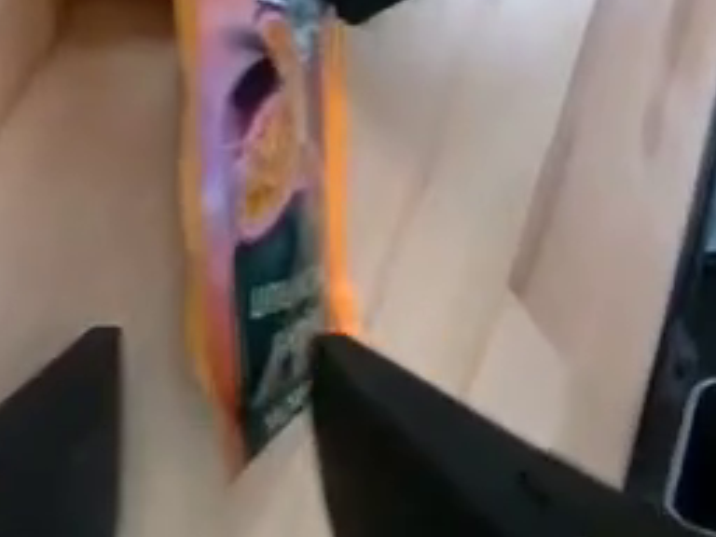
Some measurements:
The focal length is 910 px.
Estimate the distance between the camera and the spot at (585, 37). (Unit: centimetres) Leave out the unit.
23.3
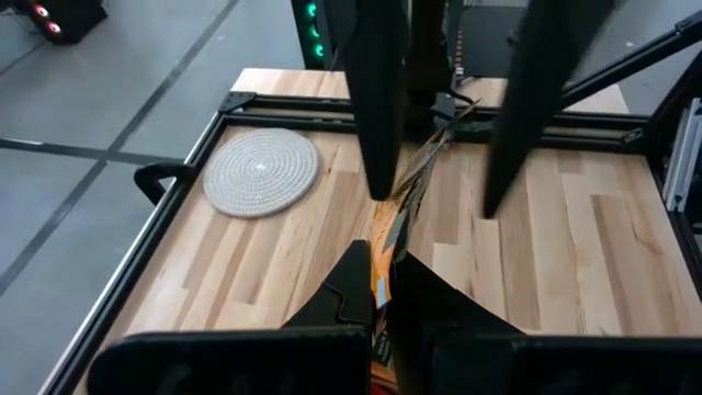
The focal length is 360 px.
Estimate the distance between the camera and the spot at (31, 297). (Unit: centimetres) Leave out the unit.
147.8
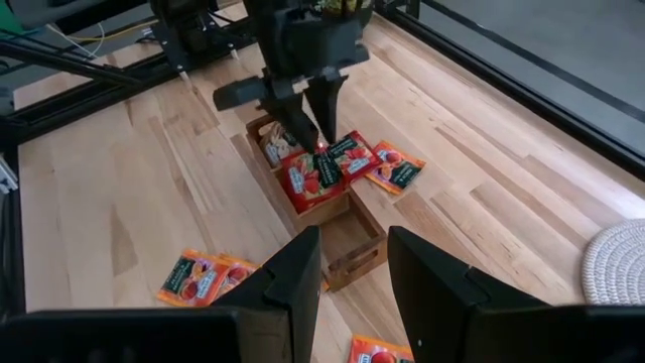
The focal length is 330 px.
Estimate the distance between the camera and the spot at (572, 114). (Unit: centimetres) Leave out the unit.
46.7
